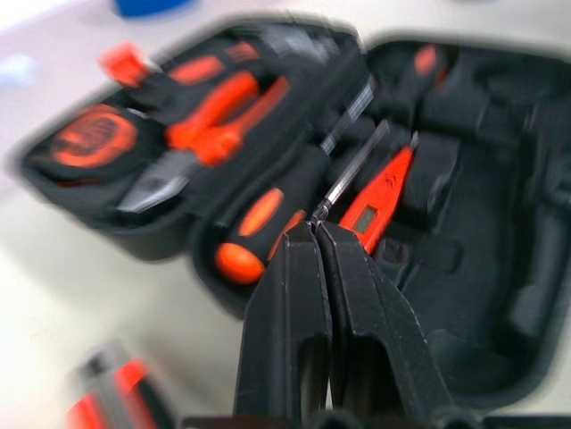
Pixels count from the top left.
- Estimate how far from the lens point (475, 130) is. I need it in cm. Just the number.
= 19.5
- Estimate the distance from the camera to point (534, 391). I need it in cm. Just the number.
= 10.3
- How far is point (266, 60) from where the picture was taken (cm)? Just the number.
= 25.8
- I want to know how far point (497, 138) is from the camera. I need it in cm. Just the number.
= 19.1
- is point (56, 130) closer than 40 cm to the camera
True or false?
= true
- Could you estimate how far point (418, 132) is from the camera (cm)? Just the number.
= 21.2
- For this image, determine the depth of point (45, 147). I need it in cm. Just the number.
= 20.5
- Distance from point (497, 138) to point (56, 130) (cm)? Just the number.
= 25.5
